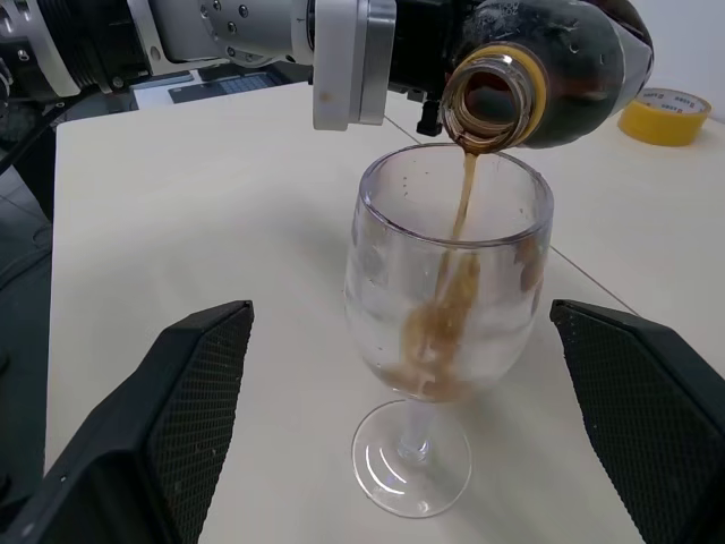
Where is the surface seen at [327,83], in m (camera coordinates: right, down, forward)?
(-0.012, -0.075, 0.177)

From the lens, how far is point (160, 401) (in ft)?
0.20

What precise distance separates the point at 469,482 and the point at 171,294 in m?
0.25

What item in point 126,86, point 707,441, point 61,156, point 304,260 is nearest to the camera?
point 707,441

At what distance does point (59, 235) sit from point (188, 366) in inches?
16.35

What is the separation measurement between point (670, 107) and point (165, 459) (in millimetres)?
630

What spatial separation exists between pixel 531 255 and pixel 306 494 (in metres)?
0.17

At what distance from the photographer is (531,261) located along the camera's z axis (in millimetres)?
143

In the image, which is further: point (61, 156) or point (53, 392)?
point (61, 156)

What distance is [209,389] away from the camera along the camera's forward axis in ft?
0.25

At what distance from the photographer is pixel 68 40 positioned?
0.21m

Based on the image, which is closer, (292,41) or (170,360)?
(170,360)

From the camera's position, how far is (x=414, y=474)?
0.25 meters

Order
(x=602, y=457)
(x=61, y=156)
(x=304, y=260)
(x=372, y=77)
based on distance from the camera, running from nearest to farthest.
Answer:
(x=602, y=457)
(x=372, y=77)
(x=304, y=260)
(x=61, y=156)

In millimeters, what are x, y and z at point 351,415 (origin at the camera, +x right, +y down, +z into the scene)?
(-4, 86, 267)

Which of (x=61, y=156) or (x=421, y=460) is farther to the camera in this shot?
(x=61, y=156)

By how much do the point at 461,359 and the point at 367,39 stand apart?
122mm

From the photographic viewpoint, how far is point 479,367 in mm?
162

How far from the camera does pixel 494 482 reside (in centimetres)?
24.2

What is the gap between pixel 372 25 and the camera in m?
0.16

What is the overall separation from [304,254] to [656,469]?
1.063 feet

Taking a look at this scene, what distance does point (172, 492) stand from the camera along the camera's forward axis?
0.204ft

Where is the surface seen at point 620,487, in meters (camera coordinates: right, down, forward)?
(0.047, 0.038, 0.078)
